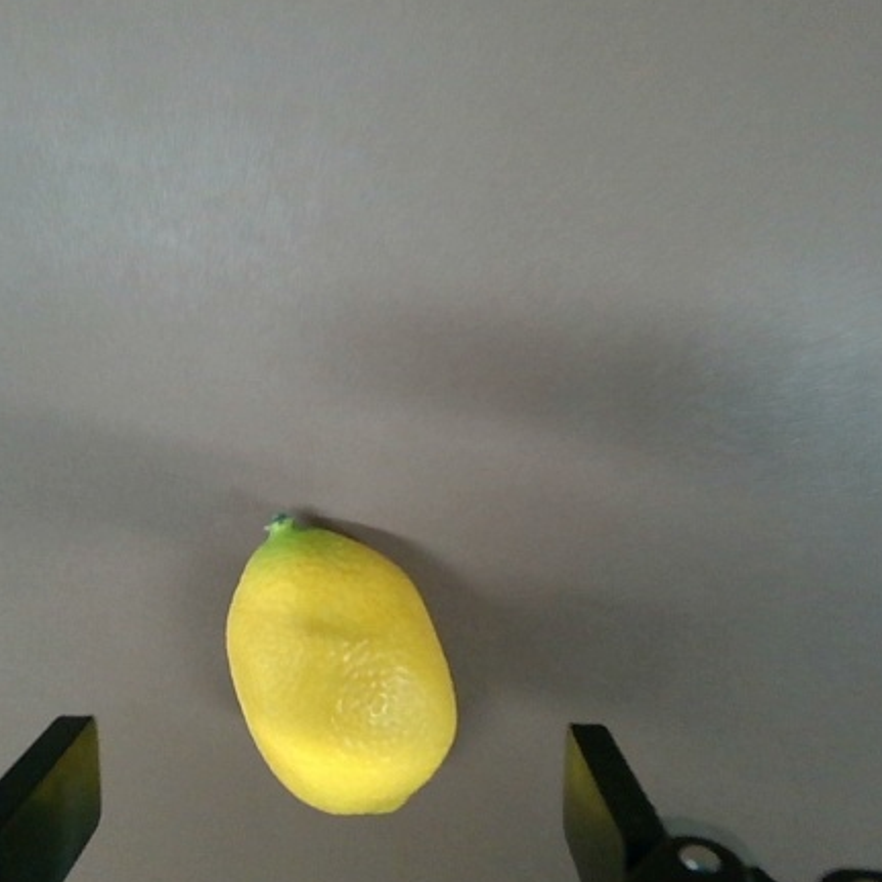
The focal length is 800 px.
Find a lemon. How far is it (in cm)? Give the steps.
Location: (340, 672)
Opposite edges: (288, 517), (387, 814)
Span in pixels = √((387 − 288)² + (814 − 517)²) = 313 px
Actual span ≈ 9.1 cm
Depth = focal length × actual span ÷ span in pixels = 800 × 9.1 ÷ 313 = 23.3 cm
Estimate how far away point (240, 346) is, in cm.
25.0
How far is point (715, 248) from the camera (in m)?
0.240
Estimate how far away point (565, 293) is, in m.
0.244
